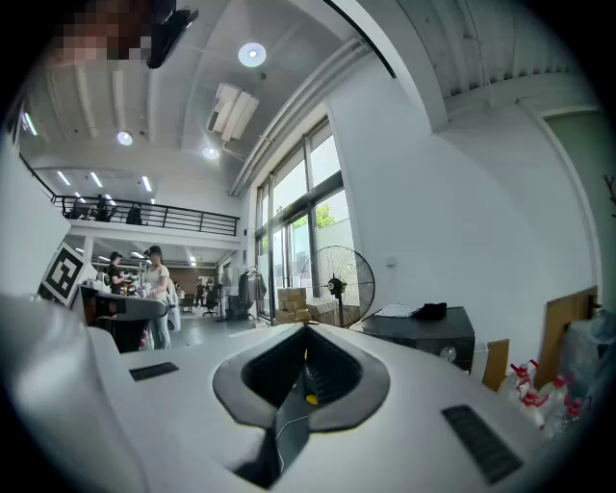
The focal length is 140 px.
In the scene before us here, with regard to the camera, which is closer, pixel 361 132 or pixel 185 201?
pixel 361 132

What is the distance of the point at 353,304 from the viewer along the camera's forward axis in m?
1.323

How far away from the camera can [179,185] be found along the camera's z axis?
4274 mm

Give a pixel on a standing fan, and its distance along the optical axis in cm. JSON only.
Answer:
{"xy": [337, 280], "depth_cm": 139.1}

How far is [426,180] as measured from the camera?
105.9 cm

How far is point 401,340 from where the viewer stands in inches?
19.34

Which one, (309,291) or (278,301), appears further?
(309,291)

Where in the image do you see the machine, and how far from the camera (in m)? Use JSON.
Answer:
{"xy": [423, 333], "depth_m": 0.475}

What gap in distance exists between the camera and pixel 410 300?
1125 millimetres

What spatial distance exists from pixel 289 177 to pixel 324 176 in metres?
1.544

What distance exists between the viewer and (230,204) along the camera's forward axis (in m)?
5.509

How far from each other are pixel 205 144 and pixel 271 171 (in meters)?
2.700

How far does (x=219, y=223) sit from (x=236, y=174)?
93.63 inches

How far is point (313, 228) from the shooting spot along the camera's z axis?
268.4 cm

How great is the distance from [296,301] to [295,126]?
3964 mm

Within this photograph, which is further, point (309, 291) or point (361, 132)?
point (309, 291)

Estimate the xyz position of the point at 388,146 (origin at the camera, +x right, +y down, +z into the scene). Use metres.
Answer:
(0.918, -1.178, 1.345)

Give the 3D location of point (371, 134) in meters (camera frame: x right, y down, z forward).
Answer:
(0.812, -1.494, 1.514)

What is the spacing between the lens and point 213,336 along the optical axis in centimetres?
250.7
